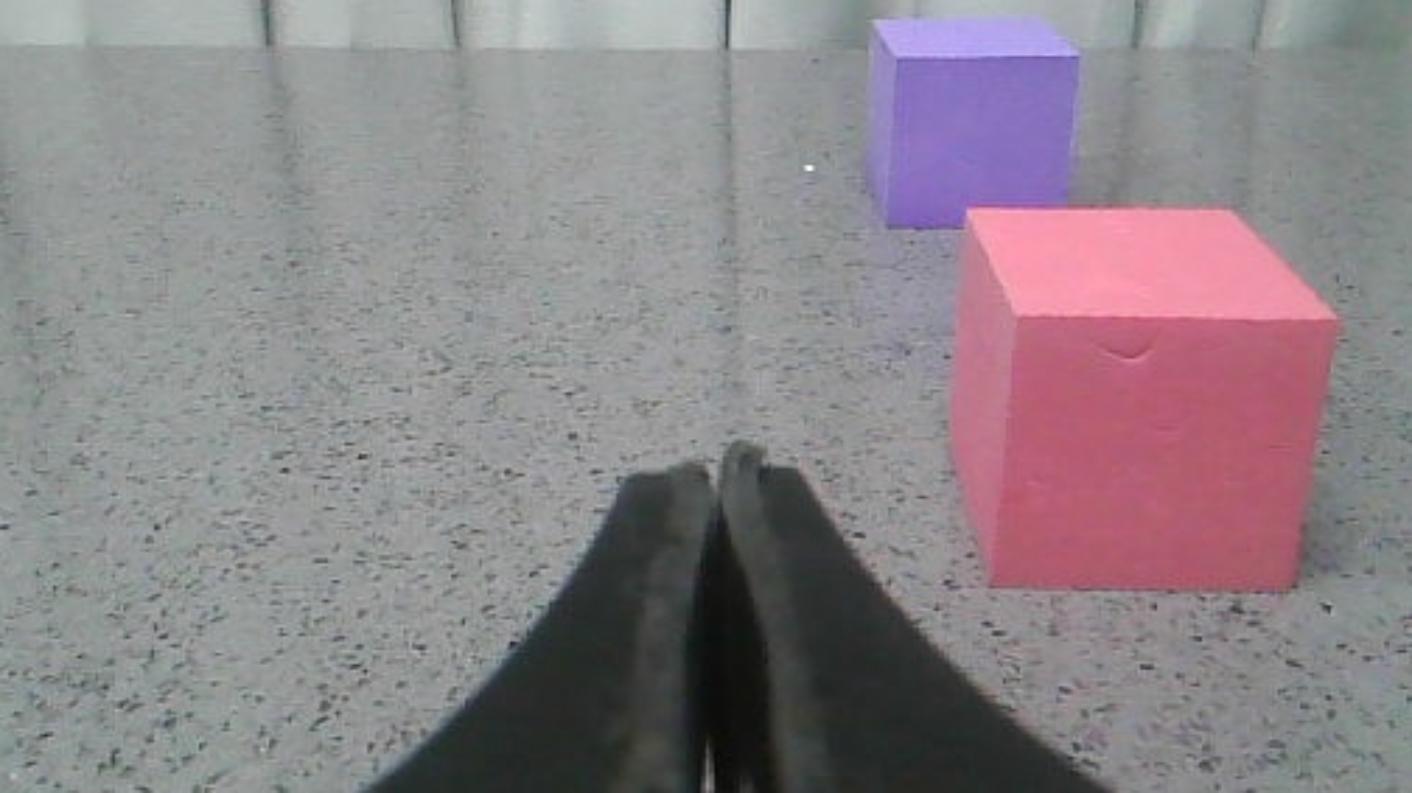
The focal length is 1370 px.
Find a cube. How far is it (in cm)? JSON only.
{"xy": [1141, 354], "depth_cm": 25.6}
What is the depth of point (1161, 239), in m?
0.292
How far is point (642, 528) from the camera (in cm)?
10.5
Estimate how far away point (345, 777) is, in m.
0.230
